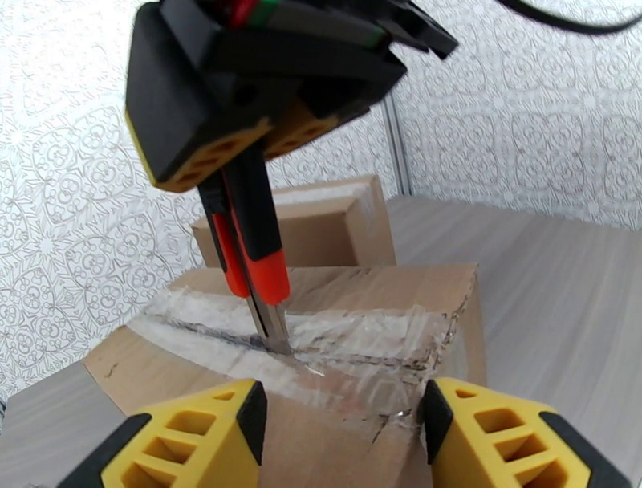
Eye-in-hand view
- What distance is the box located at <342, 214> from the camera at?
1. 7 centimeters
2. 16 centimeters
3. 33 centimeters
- 3.
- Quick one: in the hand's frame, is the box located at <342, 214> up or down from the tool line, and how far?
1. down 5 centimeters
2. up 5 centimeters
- 1.
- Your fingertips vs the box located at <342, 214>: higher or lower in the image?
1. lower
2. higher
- 1.
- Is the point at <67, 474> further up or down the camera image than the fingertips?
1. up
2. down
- 2.
